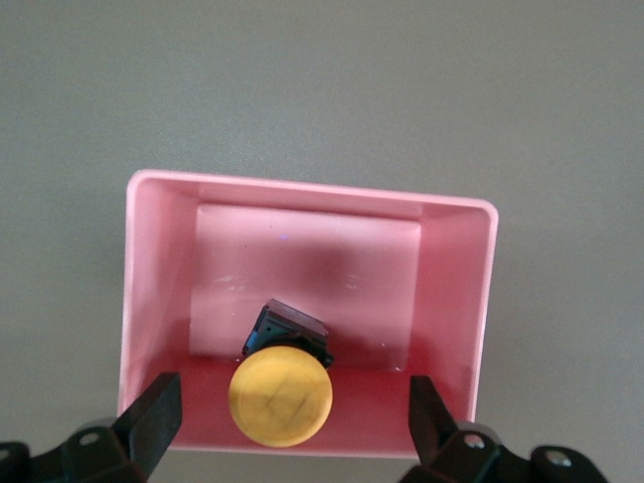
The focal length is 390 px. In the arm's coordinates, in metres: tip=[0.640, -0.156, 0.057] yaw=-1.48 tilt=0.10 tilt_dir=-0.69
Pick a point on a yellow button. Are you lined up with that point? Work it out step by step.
Yellow button: at (280, 392)
Spot straight below the gripper: (298, 384)
Gap right in the picture ≈ -0.006 m
Gap up in the picture ≈ 0.007 m (measured parallel to the ground, though from here the point appears below the landing spot)
Picture right, in the arm's axes = (cos(yaw), sin(yaw)) = (cos(-1.48), sin(-1.48)) = (0.091, -0.996)
Picture up, in the arm's axes = (-sin(yaw), cos(yaw)) = (0.996, 0.091)
Move = gap right × picture right + gap up × picture up = -0.006 × (0.091, -0.996) + 0.007 × (0.996, 0.091) = (0.006, 0.007) m
Goal = tip + move = (0.640, -0.156) + (0.006, 0.007) = (0.646, -0.149) m
Distance to move = √(0.006² + 0.007²) = 0.009 m
Lined up (within 0.02 m)? 0.009 < 0.02, so yes
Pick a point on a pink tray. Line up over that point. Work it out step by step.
Pink tray: at (389, 267)
Spot straight below the gripper: (298, 384)
Gap right in the picture ≈ 0.054 m
Gap up in the picture ≈ 0.042 m
Picture right, in the arm's axes = (cos(yaw), sin(yaw)) = (cos(-1.48), sin(-1.48)) = (0.091, -0.996)
Picture up, in the arm's axes = (-sin(yaw), cos(yaw)) = (0.996, 0.091)
Move = gap right × picture right + gap up × picture up = 0.054 × (0.091, -0.996) + 0.042 × (0.996, 0.091) = (0.047, -0.050) m
Goal = tip + move = (0.640, -0.156) + (0.047, -0.050) = (0.687, -0.206) m
Distance to move = √(0.047² + (-0.050)²) = 0.069 m
Lined up to begin with (within 0.02 m)? 0.069 ≥ 0.02, so no
